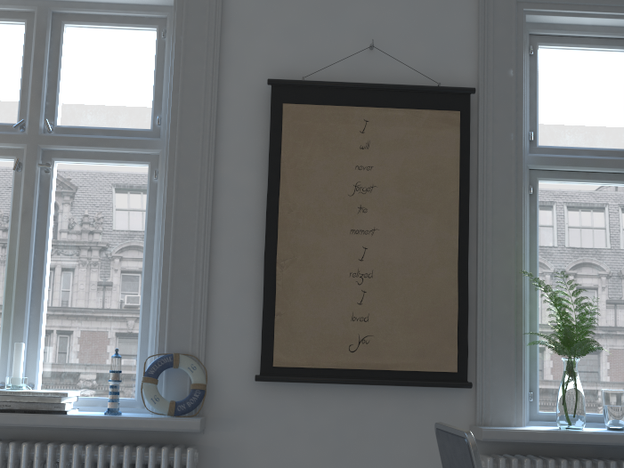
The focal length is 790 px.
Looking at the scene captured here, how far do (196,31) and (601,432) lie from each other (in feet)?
6.85

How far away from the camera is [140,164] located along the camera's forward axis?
3099 millimetres

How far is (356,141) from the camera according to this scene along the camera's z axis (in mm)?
2992

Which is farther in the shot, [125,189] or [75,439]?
[125,189]

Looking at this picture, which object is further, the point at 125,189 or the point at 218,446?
the point at 125,189

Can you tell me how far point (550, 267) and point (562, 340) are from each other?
389 millimetres

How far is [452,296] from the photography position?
2.91 metres

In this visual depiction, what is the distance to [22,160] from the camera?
308 cm

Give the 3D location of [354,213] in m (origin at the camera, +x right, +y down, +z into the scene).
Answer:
(0.16, -0.07, 2.95)

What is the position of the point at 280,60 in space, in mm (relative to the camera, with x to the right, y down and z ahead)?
(-120, -668, 3084)

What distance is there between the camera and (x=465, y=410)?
9.42 feet

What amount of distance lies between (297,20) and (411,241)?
0.97m

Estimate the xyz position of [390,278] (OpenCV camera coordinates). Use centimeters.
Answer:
(29, 17, 291)

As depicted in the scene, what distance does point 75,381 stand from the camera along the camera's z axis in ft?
9.71

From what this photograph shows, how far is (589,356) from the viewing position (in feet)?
10.0

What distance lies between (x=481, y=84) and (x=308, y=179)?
76 cm

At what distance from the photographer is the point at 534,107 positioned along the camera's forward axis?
3194mm

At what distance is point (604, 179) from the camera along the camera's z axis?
10.3 ft

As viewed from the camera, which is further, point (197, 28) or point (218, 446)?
point (197, 28)

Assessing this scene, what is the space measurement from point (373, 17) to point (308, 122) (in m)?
0.51

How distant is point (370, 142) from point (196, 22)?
0.82m
